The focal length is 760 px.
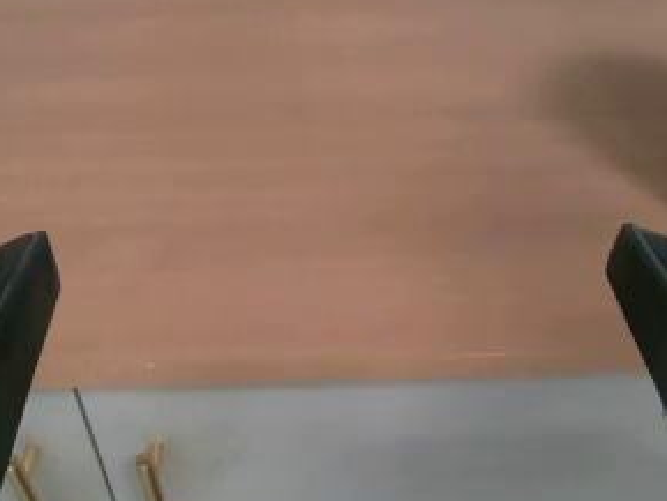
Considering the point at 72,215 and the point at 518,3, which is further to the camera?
the point at 518,3

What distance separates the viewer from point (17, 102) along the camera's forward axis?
606mm

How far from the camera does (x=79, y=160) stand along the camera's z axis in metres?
0.539

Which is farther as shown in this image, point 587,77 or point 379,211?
point 587,77

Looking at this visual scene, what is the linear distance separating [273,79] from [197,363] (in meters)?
0.318

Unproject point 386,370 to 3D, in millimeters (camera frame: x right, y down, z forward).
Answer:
(27, 63, 397)

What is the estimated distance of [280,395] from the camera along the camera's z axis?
1.332ft

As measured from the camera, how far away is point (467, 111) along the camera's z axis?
59.6cm

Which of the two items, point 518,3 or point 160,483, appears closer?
point 160,483

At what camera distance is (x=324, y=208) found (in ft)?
1.626

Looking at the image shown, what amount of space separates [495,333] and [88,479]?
0.880 ft

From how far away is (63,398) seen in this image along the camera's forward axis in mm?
398

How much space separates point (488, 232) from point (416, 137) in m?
0.117

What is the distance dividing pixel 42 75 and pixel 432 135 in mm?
342

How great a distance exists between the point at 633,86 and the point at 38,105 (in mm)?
482

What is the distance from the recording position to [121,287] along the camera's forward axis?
43.6 centimetres

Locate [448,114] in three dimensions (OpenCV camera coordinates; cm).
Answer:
(8.7, -10.4, 59.2)

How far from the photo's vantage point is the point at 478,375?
0.401 meters

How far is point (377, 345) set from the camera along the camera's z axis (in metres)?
0.404

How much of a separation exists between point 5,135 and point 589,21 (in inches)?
20.90

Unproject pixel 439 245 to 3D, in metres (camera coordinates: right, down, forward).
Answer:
(0.063, -0.002, 0.467)
